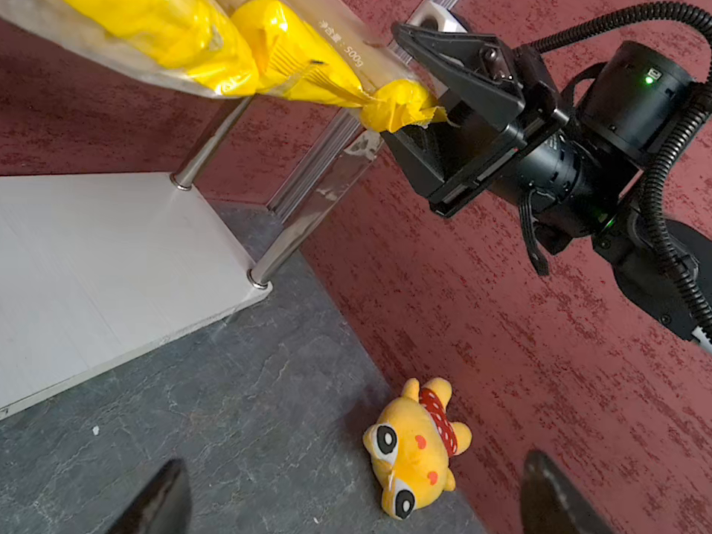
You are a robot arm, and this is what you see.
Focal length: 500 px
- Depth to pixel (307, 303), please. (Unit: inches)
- 31.6 inches, roughly.
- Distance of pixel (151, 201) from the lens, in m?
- Pixel (151, 201) sits about 0.581 metres away.
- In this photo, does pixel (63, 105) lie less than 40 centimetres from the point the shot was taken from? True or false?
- False
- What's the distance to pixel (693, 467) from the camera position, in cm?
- It's 66.8 centimetres away.
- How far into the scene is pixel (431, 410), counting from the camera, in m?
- Approximately 0.712 metres.
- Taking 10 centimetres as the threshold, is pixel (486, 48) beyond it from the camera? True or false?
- True
